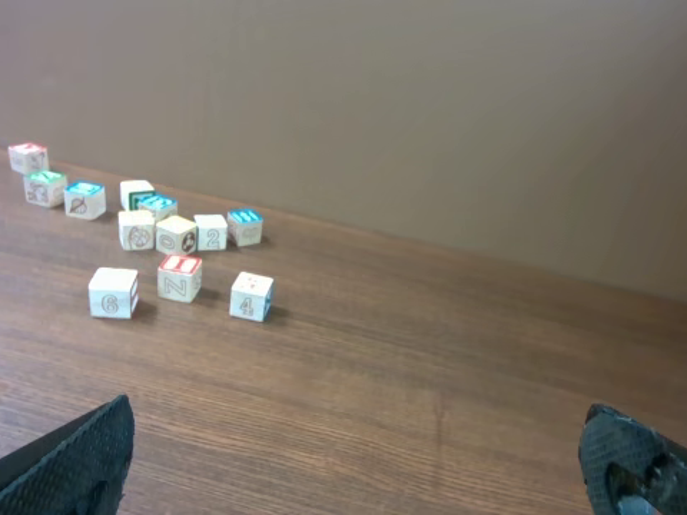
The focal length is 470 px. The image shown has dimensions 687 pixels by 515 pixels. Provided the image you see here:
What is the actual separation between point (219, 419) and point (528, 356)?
0.29 meters

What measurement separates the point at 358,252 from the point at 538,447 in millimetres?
299

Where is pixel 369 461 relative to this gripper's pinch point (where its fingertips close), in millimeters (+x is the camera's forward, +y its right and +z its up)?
(206, 15, -98)

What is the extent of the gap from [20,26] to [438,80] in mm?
512

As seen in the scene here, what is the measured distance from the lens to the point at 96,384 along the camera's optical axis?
31.8 centimetres

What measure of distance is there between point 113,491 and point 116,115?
620mm

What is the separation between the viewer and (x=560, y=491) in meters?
0.30

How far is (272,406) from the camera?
0.33m

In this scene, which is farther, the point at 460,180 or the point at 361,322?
the point at 460,180

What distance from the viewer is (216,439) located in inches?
11.63

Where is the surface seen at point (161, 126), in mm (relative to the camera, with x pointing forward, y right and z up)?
(607, -236, 170)

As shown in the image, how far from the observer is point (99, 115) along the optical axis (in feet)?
2.00

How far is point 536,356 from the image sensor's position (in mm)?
441

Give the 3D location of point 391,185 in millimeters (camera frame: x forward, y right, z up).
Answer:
(604, 63, 94)

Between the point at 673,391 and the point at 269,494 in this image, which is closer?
the point at 269,494

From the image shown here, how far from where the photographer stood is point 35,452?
71 millimetres

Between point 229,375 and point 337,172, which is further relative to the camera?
point 337,172

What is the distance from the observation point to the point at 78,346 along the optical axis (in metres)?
0.34

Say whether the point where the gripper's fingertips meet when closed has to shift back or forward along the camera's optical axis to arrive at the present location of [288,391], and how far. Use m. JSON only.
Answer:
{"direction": "forward", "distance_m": 0.249}

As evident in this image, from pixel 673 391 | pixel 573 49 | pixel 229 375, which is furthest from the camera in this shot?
pixel 573 49

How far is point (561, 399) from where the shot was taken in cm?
39.0

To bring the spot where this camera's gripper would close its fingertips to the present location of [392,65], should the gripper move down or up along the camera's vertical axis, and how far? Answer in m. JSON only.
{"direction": "up", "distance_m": 0.259}

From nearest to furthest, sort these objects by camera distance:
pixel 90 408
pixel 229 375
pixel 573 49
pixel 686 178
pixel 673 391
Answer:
pixel 90 408 < pixel 229 375 < pixel 673 391 < pixel 573 49 < pixel 686 178

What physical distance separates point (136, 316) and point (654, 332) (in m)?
0.55

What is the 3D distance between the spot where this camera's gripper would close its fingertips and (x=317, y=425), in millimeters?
240

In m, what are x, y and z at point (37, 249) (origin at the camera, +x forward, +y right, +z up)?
(0.445, -0.289, 0.007)

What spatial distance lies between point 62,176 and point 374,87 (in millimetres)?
371
